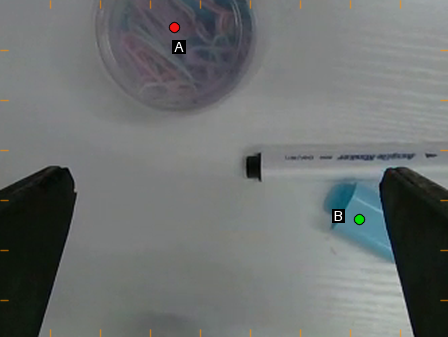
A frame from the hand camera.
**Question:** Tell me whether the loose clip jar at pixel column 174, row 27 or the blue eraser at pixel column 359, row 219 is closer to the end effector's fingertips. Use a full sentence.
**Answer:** The hand is nearer to either the loose clip jar at pixel column 174, row 27 or the blue eraser at pixel column 359, row 219, and that one is the loose clip jar.

